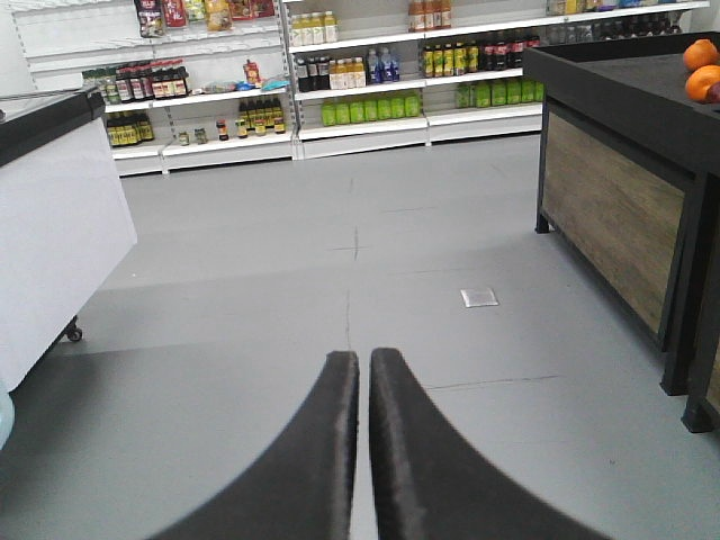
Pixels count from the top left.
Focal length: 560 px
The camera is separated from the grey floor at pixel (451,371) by 1.6 metres.
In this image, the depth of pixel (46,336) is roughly 1.3 metres.
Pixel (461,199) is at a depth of 2.9 metres.
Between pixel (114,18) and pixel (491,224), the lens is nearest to pixel (491,224).
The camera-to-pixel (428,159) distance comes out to 3.6 metres.
